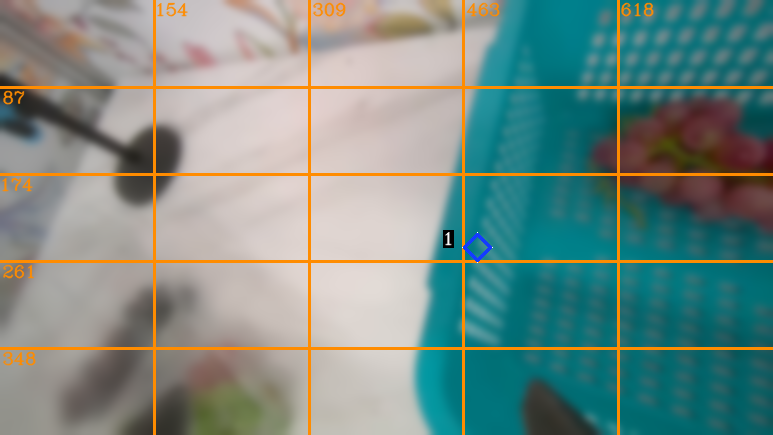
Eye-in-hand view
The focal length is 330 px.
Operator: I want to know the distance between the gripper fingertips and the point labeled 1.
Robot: 11.1 centimetres
